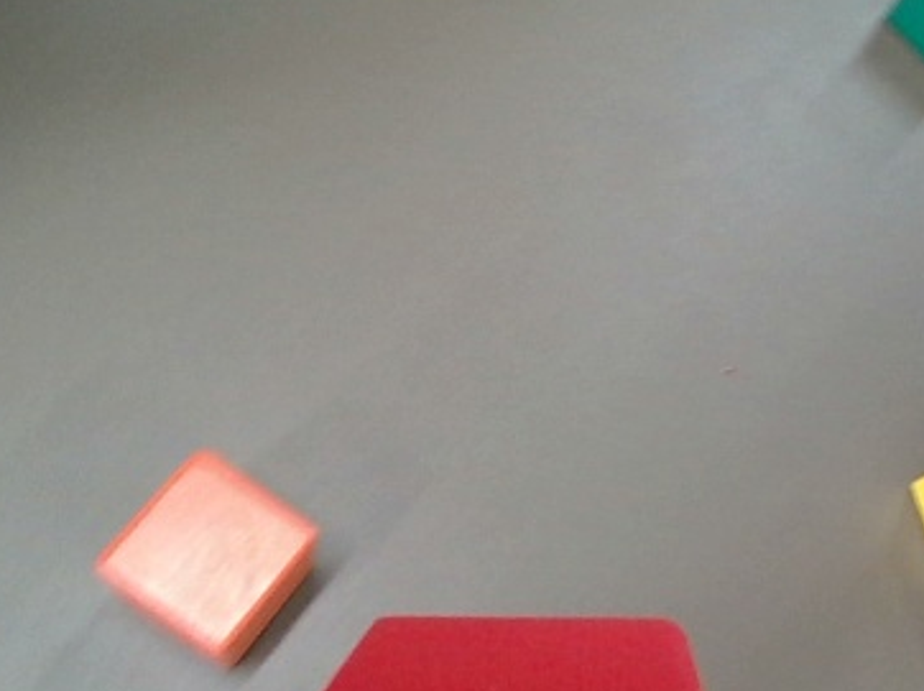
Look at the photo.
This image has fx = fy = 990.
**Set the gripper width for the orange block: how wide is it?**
5.5 cm

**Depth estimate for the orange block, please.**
32.6 cm

